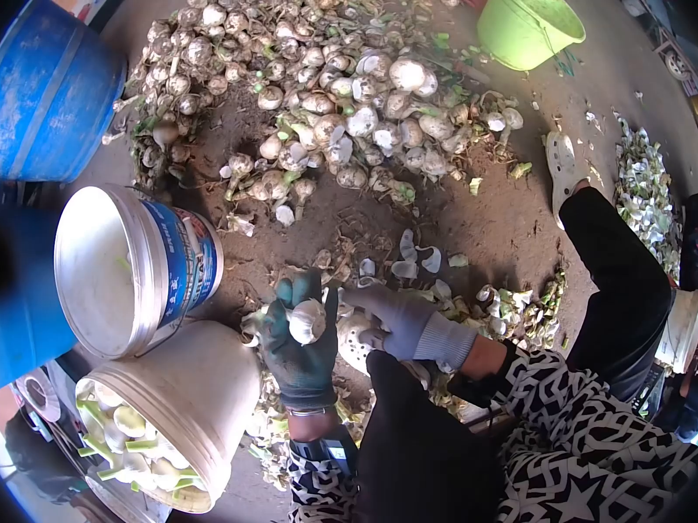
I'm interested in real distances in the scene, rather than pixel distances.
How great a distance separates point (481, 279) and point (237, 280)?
568mm

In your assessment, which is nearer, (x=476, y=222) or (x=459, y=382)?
(x=459, y=382)

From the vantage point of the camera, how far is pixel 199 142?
0.547 metres

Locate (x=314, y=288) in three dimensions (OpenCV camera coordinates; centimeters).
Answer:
(-4.3, 3.3, 33.6)

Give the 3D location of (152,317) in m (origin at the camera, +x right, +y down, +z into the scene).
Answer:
(-0.280, 0.082, 0.303)

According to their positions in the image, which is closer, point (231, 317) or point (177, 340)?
point (177, 340)

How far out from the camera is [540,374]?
0.238 m

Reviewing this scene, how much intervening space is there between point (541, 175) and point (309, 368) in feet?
2.351

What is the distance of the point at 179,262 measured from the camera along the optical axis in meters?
0.387

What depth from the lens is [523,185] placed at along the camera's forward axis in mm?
564

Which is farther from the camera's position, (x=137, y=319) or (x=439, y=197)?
(x=439, y=197)

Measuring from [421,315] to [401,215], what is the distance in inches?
11.65

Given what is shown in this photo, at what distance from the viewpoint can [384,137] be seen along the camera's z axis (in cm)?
46.2

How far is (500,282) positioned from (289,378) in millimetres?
535

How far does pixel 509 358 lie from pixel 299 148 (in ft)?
1.562

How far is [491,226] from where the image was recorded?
22.57 inches

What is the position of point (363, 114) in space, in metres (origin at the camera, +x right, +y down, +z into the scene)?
(0.026, -0.254, 0.418)

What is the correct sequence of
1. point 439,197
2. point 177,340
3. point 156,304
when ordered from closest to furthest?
point 156,304
point 177,340
point 439,197

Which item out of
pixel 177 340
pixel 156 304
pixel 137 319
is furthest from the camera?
pixel 177 340

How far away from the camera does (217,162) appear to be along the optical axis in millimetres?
555

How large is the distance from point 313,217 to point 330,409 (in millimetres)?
389

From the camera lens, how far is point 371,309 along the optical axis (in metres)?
0.331

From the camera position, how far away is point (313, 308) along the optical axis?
30.4 cm
